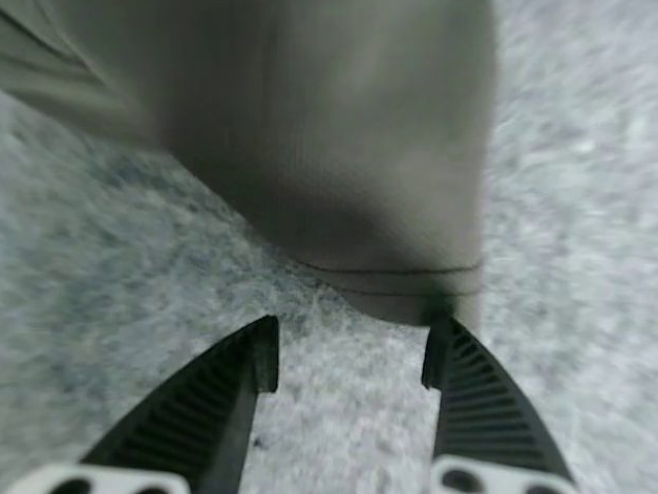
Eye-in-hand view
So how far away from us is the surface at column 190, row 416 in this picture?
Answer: about 91 mm
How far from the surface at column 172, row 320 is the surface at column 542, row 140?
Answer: about 119 mm
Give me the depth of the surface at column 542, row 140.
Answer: about 135 mm
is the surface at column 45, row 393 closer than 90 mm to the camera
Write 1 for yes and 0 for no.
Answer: 0
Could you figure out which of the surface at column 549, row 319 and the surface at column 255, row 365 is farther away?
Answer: the surface at column 549, row 319
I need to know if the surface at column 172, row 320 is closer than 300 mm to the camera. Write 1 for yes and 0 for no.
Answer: 1
